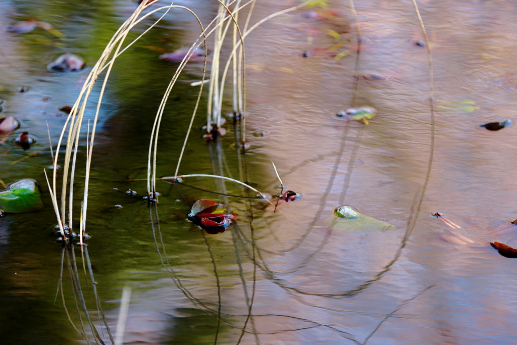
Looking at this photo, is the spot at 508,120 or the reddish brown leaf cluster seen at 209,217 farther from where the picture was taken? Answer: The spot at 508,120 is more distant.
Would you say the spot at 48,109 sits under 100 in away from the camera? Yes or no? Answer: Yes.
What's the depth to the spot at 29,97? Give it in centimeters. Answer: About 128.1 cm.
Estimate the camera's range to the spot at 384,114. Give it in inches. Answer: 50.0 in from the camera.
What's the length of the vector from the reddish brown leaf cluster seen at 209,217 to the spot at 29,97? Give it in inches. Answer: The distance is about 19.9 in.
